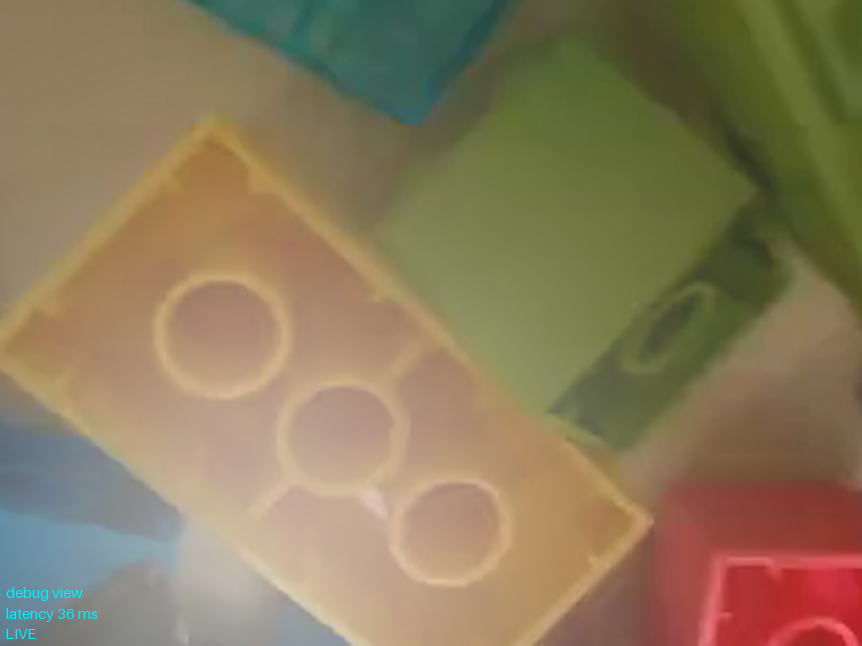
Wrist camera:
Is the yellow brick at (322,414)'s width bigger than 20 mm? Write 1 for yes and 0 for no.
1
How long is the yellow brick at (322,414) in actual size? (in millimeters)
The maximum extent of the yellow brick at (322,414) is roughly 66 mm.
